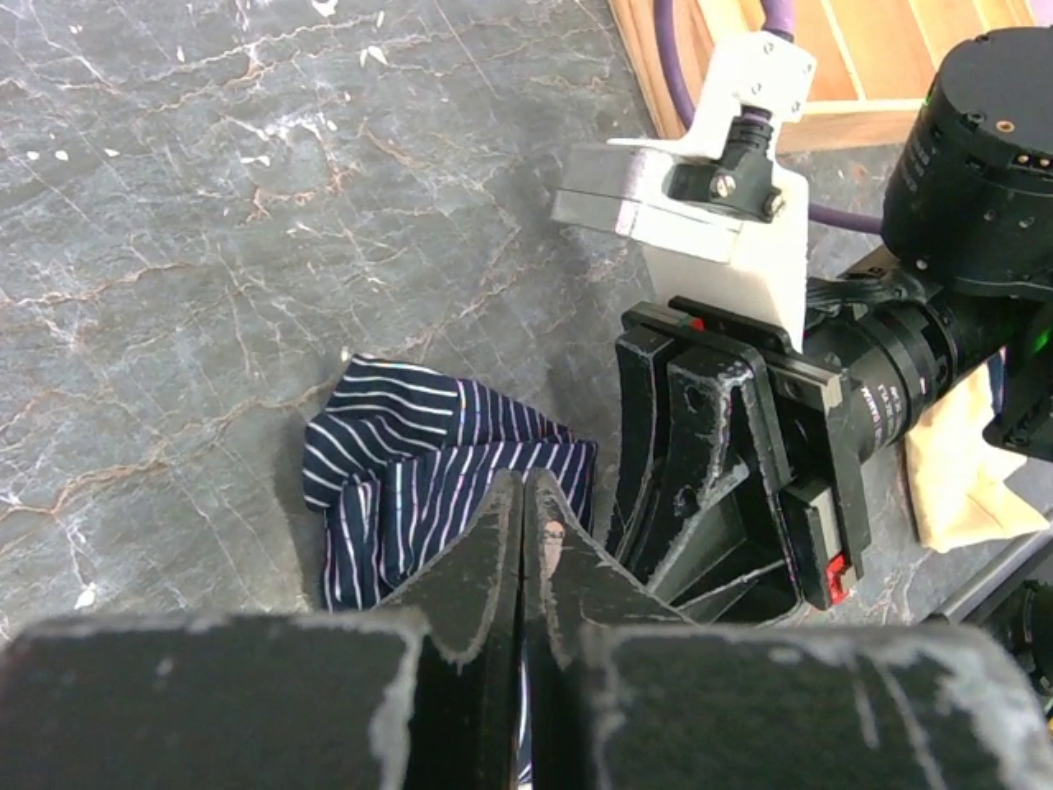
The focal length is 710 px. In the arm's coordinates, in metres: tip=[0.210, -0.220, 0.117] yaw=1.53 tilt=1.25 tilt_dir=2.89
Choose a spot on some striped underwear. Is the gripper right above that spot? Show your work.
Striped underwear: at (403, 469)
Spot straight below the gripper: (366, 535)
Gap right in the image ≈ 0.012 m
Gap up in the image ≈ 0.023 m
Image right, in the arm's axes = (cos(yaw), sin(yaw)) = (cos(1.53), sin(1.53)) = (0.041, 0.999)
Image up, in the arm's axes = (-sin(yaw), cos(yaw)) = (-0.999, 0.041)
Move = gap right * image right + gap up * image up = 0.012 * (0.041, 0.999) + 0.023 * (-0.999, 0.041) = (-0.022, 0.013) m
New position = tip + move = (0.210, -0.220) + (-0.022, 0.013) = (0.188, -0.207) m
Distance to move = sqrt((-0.022)^2 + 0.013^2) = 0.026 m
Lined up (within 0.02 m)? 0.026 >= 0.02, so no
